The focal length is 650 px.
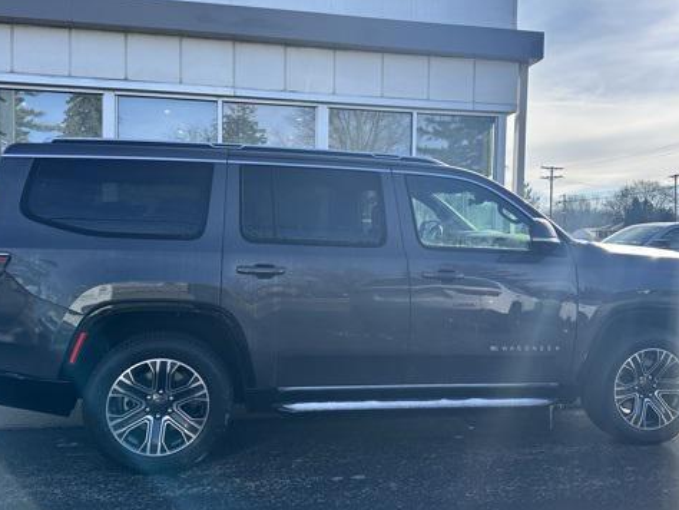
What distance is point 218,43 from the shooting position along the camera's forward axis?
8.96 metres

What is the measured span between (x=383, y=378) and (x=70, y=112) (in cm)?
671

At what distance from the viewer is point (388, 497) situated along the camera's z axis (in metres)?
3.98

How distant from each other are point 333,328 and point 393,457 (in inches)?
43.1

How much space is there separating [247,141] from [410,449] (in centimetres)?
586

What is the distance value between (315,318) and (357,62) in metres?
5.92

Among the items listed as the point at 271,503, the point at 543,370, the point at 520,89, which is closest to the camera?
the point at 271,503

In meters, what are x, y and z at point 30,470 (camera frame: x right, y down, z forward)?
(-2.04, 1.43, 4.44)

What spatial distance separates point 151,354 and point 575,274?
9.75 feet

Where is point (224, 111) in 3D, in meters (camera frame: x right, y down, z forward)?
(-1.62, -2.04, 9.28)

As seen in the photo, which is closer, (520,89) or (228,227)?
(228,227)

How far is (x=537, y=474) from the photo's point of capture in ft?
14.2

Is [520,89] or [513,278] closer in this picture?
[513,278]

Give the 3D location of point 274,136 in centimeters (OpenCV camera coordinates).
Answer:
(-94, -172, 953)

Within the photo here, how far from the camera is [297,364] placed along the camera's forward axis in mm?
4372

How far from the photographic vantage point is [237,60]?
902 centimetres

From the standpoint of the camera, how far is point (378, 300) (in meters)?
4.39

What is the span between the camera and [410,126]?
9.67 m

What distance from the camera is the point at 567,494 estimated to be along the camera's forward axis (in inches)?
158

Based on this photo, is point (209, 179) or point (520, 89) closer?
point (209, 179)

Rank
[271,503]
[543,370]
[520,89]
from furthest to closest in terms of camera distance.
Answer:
[520,89] → [543,370] → [271,503]

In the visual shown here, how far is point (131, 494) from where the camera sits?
159 inches

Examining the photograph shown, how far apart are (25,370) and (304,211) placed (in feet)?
6.68
